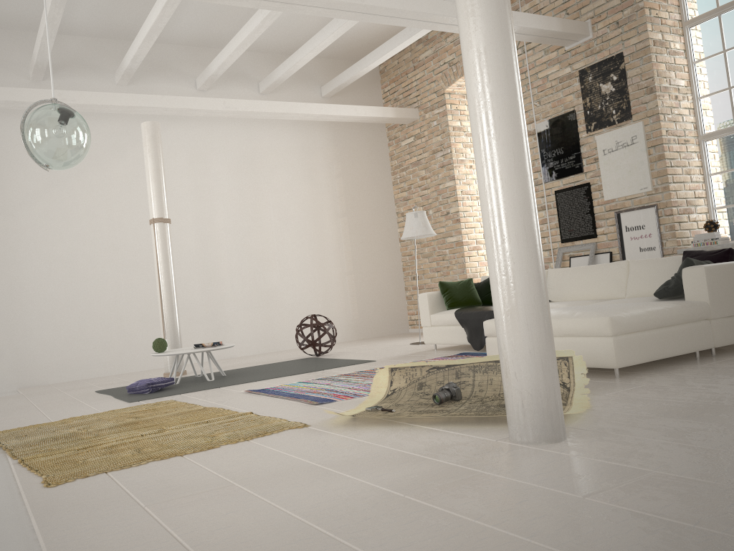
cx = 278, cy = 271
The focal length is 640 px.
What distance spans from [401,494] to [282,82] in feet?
27.6

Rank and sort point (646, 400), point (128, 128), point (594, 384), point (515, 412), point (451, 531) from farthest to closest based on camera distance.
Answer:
1. point (128, 128)
2. point (594, 384)
3. point (646, 400)
4. point (515, 412)
5. point (451, 531)

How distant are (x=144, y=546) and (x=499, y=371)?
2.81 meters

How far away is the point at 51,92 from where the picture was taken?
25.9ft

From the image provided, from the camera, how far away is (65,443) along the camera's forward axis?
3983mm

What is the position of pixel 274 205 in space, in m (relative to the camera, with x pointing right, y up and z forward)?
(-0.06, 1.06, 10.15)

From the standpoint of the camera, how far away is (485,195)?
9.44 ft

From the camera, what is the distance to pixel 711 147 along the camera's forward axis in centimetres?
715

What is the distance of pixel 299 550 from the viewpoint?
187cm

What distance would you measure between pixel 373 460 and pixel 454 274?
760cm

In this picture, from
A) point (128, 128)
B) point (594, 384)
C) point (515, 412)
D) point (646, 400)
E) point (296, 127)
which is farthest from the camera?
point (296, 127)

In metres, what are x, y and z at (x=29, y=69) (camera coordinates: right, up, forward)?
(-3.36, 2.73, 8.61)

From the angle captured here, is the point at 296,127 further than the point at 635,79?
Yes

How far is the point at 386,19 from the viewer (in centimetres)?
654

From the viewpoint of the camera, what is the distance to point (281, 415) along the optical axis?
416 centimetres

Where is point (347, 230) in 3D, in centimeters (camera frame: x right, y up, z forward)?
(115, 70, 1071)

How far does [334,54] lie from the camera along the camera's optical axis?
35.1 ft

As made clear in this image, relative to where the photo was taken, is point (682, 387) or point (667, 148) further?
point (667, 148)

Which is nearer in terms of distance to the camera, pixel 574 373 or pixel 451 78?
pixel 574 373

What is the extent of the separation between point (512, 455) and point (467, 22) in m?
1.91

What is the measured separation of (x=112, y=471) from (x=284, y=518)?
4.15 ft

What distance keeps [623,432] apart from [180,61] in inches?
332

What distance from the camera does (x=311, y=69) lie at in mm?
10688
